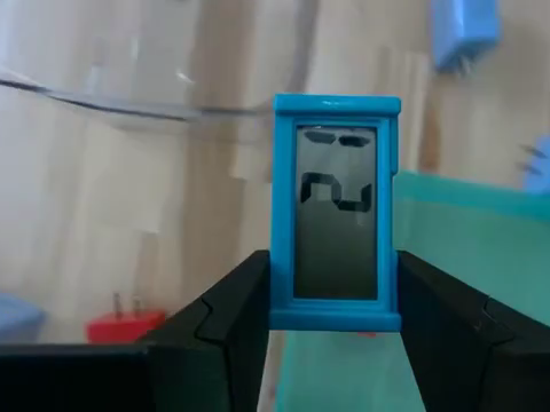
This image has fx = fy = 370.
- the spot at (494, 216) camera distance: 27.0 cm
- the little grey screen near (336, 212) depth estimate: 10.0 cm
- the little grey screen near (336, 212) / the spot at (417, 264) distance: 2.5 cm
- farther target (the spot at (14, 300), the spot at (417, 264)): the spot at (14, 300)
- farther one between the spot at (470, 88) and the spot at (316, 268): the spot at (470, 88)
- distance camera to the spot at (309, 22): 28.3 cm
- 3D dist the spot at (309, 22) to the spot at (316, 268): 24.3 cm
